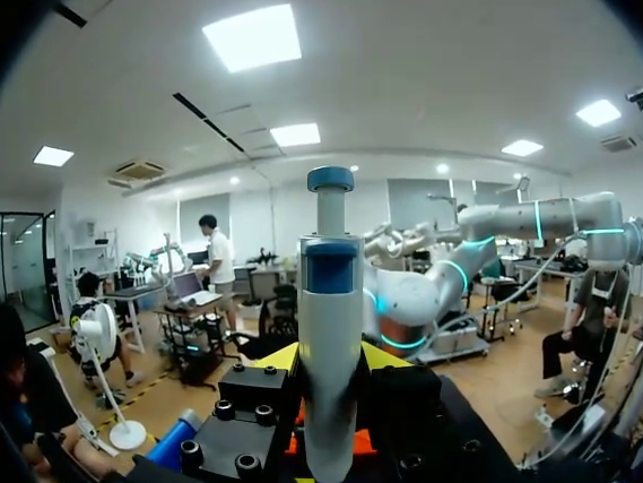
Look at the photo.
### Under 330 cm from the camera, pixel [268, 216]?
No.

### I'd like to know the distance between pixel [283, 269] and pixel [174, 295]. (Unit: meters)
2.174 m.

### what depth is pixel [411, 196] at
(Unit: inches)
203.6 in.

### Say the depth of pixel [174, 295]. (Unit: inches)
91.4 in.

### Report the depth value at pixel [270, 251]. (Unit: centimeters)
521.6 cm.

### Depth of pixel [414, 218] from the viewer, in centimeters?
515.8 cm.

